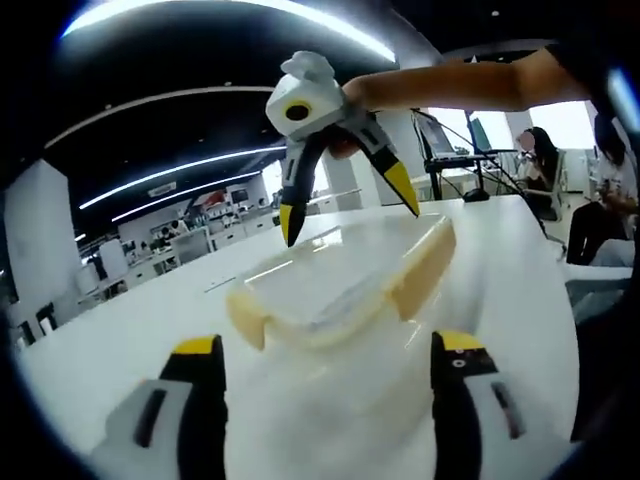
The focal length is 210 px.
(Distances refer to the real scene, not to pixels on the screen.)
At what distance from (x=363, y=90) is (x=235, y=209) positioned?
533.2 centimetres

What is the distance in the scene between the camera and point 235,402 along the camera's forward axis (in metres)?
0.122

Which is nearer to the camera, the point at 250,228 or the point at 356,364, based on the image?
the point at 356,364

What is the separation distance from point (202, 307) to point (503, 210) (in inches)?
26.95

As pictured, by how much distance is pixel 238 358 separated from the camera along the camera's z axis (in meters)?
0.180

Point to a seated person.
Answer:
(603, 202)

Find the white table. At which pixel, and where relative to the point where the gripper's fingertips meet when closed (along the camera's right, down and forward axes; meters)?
(500, 250), offset (0.255, -0.033, 0.099)

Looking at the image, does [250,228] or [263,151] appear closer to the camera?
[250,228]

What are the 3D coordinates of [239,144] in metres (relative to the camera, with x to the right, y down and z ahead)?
(-1.970, -2.186, 4.311)

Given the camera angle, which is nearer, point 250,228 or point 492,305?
point 492,305

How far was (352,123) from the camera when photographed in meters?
0.198

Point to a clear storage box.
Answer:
(335,285)

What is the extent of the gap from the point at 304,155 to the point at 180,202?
252.56 inches

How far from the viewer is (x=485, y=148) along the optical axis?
105.0 centimetres

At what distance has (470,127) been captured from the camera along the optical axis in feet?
3.667

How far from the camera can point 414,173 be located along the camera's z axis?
4362 millimetres

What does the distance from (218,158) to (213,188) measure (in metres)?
1.200

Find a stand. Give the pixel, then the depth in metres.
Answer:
(435,164), 0.706 metres

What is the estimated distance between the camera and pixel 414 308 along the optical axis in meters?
0.101

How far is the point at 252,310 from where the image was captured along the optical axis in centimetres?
10.8

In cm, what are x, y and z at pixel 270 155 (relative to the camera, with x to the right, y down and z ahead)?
(-146.9, -227.3, 537.5)
